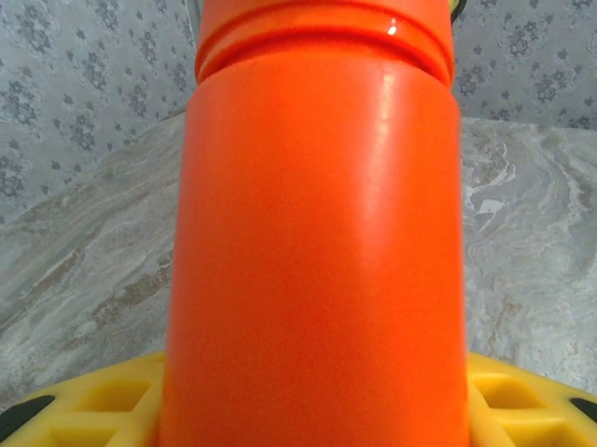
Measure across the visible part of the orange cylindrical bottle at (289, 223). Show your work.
Physical span ≈ 4.5 cm
Endpoints: (177, 223), (459, 223)
Span in pixels = 459 − 177 = 282 px
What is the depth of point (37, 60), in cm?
42.7
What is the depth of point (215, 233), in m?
0.053
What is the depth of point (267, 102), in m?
0.051
